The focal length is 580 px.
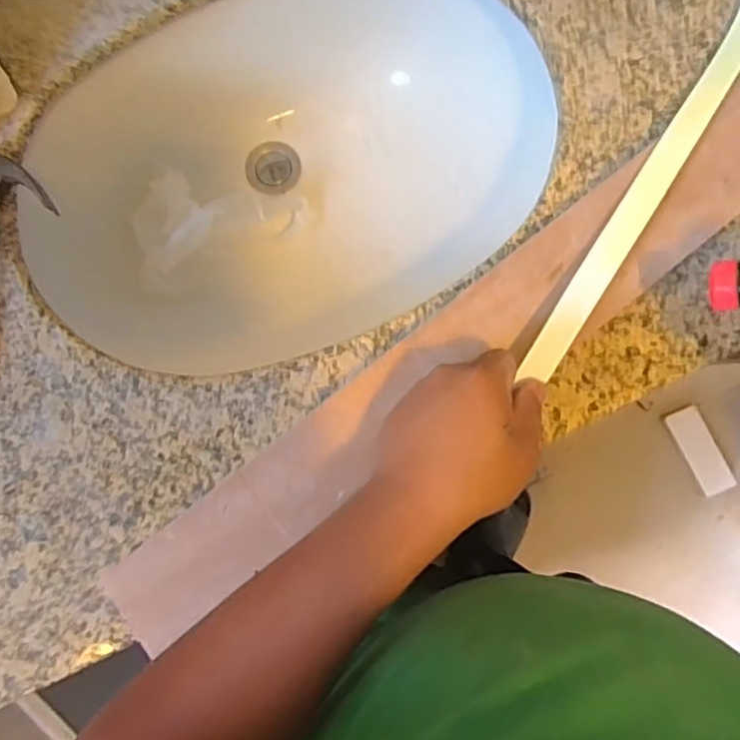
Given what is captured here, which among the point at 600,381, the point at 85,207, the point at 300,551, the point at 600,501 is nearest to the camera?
the point at 300,551

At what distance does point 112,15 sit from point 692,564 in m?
1.54

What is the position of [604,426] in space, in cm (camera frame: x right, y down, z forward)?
(50.3, 11.0, 140.3)

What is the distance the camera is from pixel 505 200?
58.4 cm

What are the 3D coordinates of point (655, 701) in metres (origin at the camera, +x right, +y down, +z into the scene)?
(0.112, 0.131, 0.276)

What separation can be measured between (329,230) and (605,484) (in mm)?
1031

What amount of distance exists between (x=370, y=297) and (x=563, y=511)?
38.21 inches

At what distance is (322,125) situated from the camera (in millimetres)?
631

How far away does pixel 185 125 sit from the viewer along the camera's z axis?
57.9 cm

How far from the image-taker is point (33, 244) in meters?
0.47

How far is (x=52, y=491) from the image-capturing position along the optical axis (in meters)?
0.42

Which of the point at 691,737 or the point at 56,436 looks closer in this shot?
the point at 691,737

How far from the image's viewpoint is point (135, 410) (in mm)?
427

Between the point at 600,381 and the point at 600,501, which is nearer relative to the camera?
the point at 600,381

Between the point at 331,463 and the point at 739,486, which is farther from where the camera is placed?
the point at 739,486

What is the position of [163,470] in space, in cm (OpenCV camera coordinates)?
(-15.7, 7.2, 42.8)

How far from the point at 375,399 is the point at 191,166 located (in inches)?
13.84

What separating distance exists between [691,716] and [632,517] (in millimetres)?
1229

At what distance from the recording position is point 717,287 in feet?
1.23

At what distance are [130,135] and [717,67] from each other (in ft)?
1.71

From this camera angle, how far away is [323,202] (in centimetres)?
64.8

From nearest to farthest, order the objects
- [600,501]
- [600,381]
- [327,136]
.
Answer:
1. [600,381]
2. [327,136]
3. [600,501]

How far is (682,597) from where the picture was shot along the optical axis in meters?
1.47
